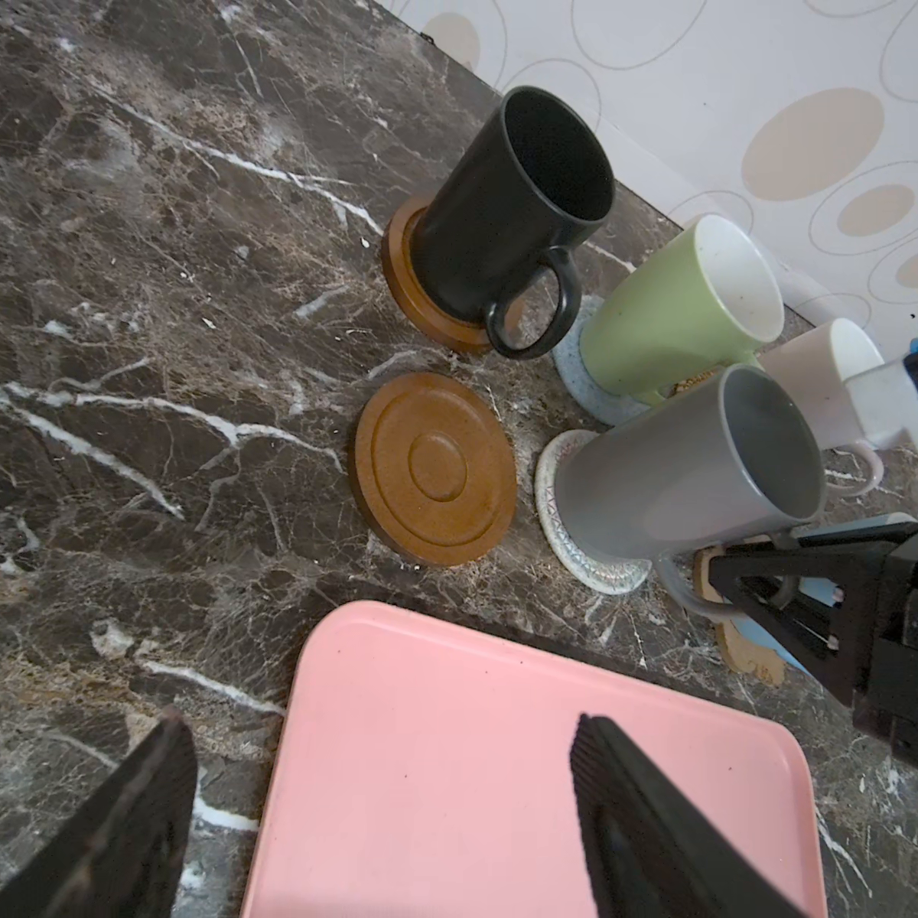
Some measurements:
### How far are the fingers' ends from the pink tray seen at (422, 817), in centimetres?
Roughly 18.7 centimetres.

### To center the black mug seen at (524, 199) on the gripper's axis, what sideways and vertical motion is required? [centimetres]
The alignment correction needed for the black mug seen at (524, 199) in the gripper's frame is 7.2 centimetres right and 8.0 centimetres up.

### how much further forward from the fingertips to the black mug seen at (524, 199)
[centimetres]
22.5 centimetres along the approach axis.

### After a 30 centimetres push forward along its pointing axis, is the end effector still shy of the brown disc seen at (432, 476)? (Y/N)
N

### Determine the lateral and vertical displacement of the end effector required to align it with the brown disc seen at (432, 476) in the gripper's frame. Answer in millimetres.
The gripper should go 29 millimetres right and 55 millimetres down.

